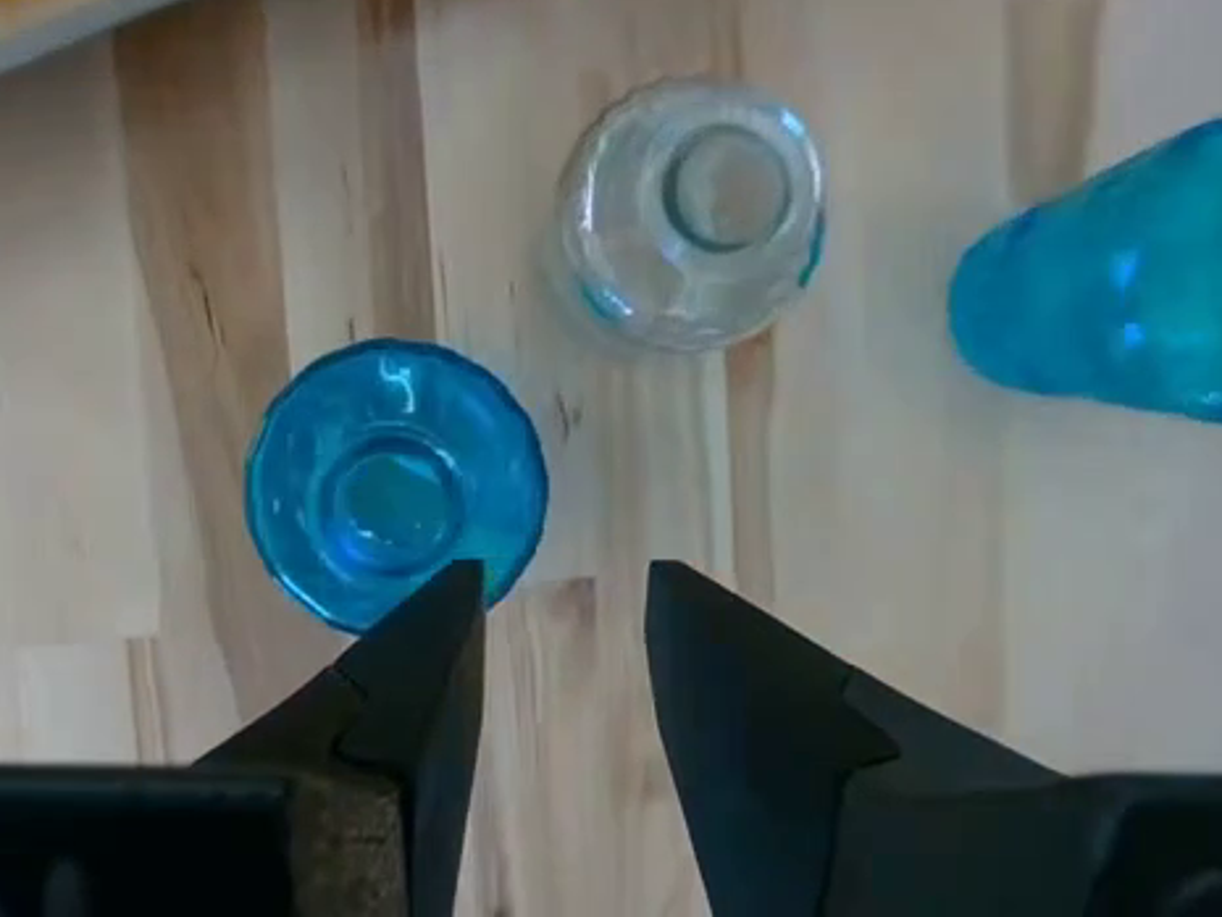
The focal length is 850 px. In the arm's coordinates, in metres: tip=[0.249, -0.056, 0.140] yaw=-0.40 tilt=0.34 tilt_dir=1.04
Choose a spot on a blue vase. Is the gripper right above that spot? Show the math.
Blue vase: at (1144, 298)
Spot straight below the gripper: (535, 540)
Error right in the picture ≈ 0.140 m
Error up in the picture ≈ 0.053 m
Picture right, in the arm's axes = (cos(yaw), sin(yaw)) = (cos(-0.40), sin(-0.40)) = (0.921, -0.389)
Picture up, in the arm's axes = (-sin(yaw), cos(yaw)) = (0.389, 0.921)
Move = error right * picture right + error up * picture up = 0.140 * (0.921, -0.389) + 0.053 * (0.389, 0.921) = (0.150, -0.006) m
Target = tip + move = (0.249, -0.056) + (0.150, -0.006) = (0.399, -0.062) m
Distance to move = sqrt(0.150^2 + (-0.006)^2) = 0.150 m
Lined up (within 0.02 m)? 0.150 >= 0.02, so no
